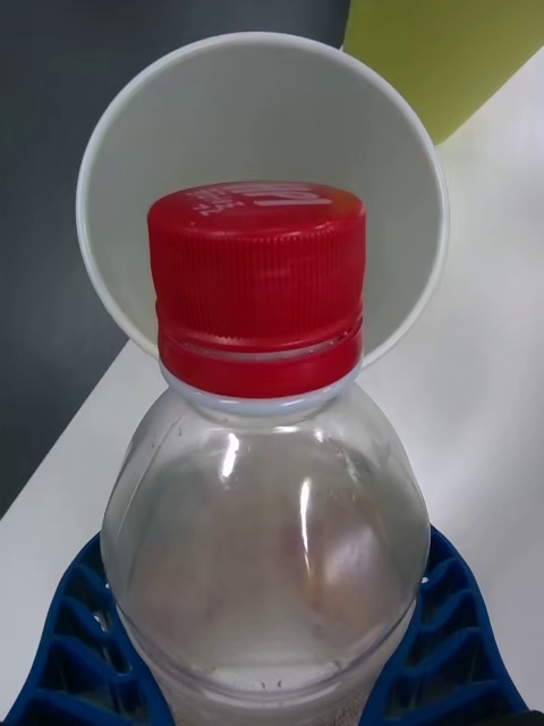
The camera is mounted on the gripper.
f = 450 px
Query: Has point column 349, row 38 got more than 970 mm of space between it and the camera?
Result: no
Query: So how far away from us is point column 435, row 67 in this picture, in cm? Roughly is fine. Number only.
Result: 36
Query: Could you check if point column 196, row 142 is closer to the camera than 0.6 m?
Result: yes
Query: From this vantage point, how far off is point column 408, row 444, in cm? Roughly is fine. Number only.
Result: 47
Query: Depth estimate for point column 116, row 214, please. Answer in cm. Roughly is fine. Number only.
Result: 27
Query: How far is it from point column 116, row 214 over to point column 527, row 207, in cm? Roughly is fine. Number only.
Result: 47
